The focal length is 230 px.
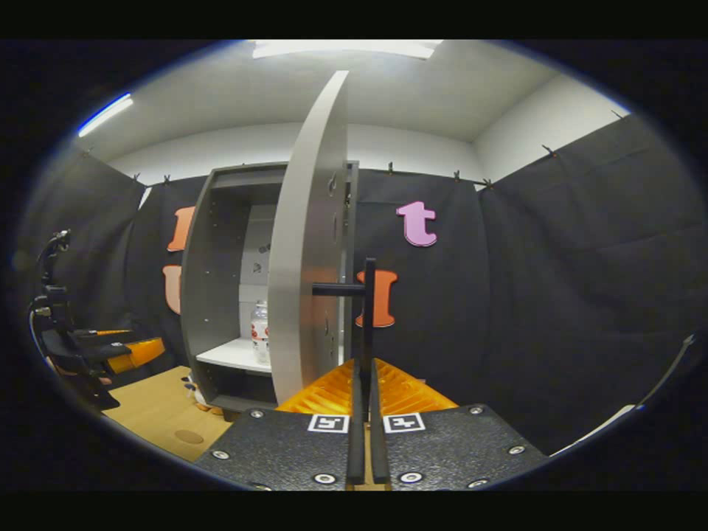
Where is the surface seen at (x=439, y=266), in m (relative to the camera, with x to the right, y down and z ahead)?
(0.381, 0.000, 0.946)

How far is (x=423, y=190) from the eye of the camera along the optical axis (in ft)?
3.315

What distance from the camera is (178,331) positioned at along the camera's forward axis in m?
0.875

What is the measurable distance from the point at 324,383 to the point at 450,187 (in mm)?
1185

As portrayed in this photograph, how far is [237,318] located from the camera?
27.46 inches

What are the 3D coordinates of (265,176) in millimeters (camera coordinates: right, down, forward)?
(-248, -289, 543)

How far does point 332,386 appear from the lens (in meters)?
0.102

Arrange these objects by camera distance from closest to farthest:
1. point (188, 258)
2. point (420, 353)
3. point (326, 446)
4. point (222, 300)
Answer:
point (326, 446) < point (188, 258) < point (222, 300) < point (420, 353)

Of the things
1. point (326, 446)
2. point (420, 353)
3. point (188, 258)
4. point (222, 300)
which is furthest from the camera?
point (420, 353)

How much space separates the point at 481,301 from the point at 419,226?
0.504 metres

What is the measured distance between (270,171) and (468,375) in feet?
4.160

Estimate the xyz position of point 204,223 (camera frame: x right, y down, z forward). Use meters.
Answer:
(-0.412, -0.141, 0.497)

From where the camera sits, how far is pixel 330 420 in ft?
0.207

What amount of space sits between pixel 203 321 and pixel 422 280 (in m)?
0.849

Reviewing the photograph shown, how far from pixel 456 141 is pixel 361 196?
1.439 m

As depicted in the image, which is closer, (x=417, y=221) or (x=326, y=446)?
(x=326, y=446)

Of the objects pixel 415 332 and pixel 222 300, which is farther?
pixel 415 332

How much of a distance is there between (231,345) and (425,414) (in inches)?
27.80

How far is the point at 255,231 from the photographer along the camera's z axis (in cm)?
78.7

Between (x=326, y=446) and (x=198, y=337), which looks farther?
(x=198, y=337)

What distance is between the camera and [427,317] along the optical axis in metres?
0.908

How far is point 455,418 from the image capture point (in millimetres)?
56

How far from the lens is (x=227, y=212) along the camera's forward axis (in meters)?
0.616
